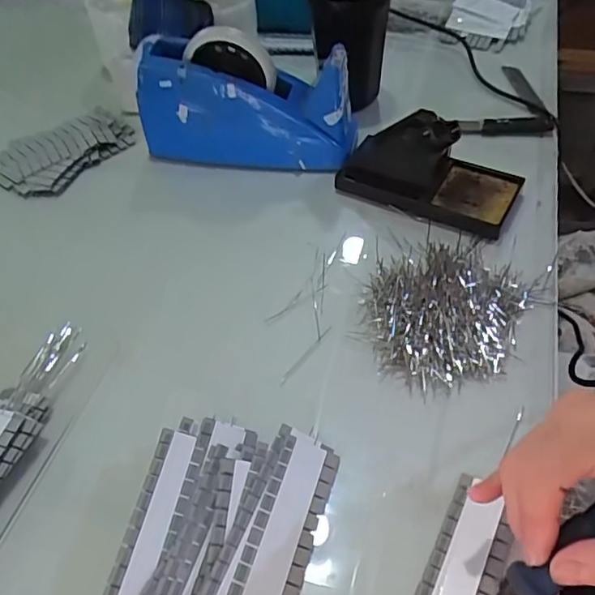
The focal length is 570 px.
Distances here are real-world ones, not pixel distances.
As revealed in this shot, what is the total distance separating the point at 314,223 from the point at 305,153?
0.285ft

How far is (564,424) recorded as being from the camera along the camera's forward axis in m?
0.268

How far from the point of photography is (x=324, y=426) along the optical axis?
0.392m

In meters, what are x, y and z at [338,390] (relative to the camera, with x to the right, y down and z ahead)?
(0.029, 0.067, 0.411)

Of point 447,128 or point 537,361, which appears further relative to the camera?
point 447,128

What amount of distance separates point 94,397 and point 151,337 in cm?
6.2

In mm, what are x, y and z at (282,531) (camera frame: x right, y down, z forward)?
(-9, 142, 348)

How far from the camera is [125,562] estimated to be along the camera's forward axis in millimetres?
323

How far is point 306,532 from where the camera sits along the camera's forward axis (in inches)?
13.81

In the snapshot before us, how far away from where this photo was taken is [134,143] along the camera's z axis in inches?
24.44

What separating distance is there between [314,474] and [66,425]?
0.184 metres

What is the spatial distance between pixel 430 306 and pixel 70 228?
0.340 meters

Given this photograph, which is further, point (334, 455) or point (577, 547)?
point (334, 455)

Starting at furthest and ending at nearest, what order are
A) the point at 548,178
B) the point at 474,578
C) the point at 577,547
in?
the point at 548,178
the point at 474,578
the point at 577,547

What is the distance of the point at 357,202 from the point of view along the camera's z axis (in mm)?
549

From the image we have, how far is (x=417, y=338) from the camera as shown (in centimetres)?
43.1

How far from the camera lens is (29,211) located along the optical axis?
55.7cm

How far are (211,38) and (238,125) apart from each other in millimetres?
79

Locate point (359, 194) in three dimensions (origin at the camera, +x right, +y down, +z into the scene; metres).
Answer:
(0.059, -0.098, 0.545)

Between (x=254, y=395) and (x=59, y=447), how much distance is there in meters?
0.141

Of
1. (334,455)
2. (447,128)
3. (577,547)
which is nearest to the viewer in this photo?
(577,547)

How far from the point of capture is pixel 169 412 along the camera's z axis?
43.0 cm

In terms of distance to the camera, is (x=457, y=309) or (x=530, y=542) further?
(x=457, y=309)
